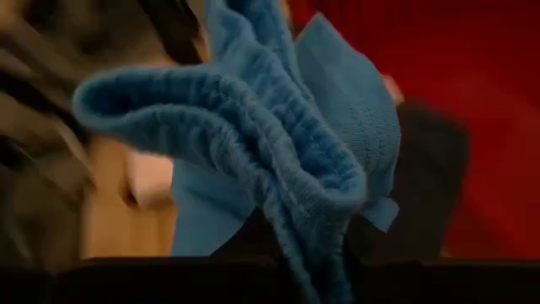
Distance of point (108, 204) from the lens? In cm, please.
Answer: Roughly 65.9 centimeters from the viewpoint.
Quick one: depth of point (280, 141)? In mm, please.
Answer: Depth: 85 millimeters.
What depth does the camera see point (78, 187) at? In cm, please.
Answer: 71.3 centimeters.
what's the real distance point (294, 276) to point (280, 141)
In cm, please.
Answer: My estimate is 3.9 centimeters.
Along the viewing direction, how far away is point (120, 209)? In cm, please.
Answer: Approximately 64.0 centimeters.
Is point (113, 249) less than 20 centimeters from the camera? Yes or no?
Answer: no
